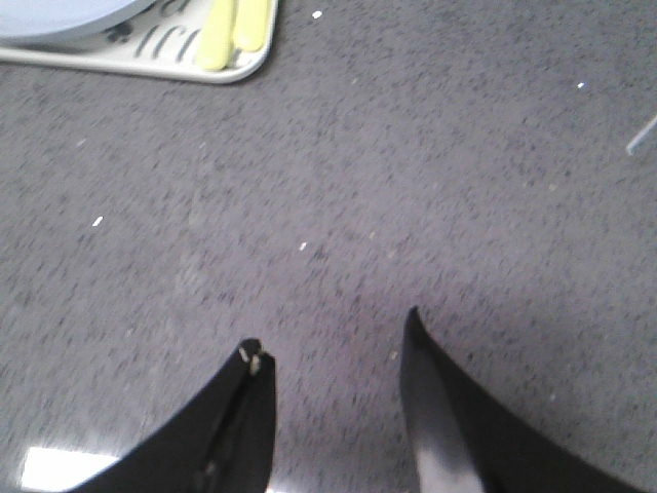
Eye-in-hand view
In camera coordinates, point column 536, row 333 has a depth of 294 millimeters.
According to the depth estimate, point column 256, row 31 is 350 millimeters from the camera.
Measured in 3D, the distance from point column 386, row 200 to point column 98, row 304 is 184 millimeters.
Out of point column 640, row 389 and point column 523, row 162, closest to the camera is point column 640, row 389.
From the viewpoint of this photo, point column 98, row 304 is 297 millimeters away.
